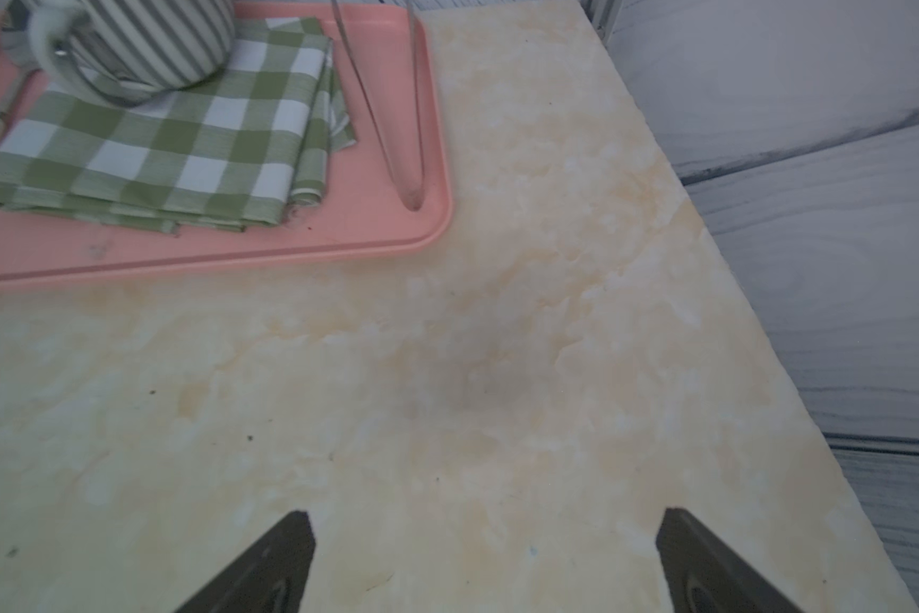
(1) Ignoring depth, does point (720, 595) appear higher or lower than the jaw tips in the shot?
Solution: Point (720, 595) is lower in the shot.
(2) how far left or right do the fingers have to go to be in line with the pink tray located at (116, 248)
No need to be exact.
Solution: It's 23cm left.
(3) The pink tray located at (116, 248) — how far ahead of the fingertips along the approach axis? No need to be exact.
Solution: Estimated 14cm.
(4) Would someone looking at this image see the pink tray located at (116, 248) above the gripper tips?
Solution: Yes.
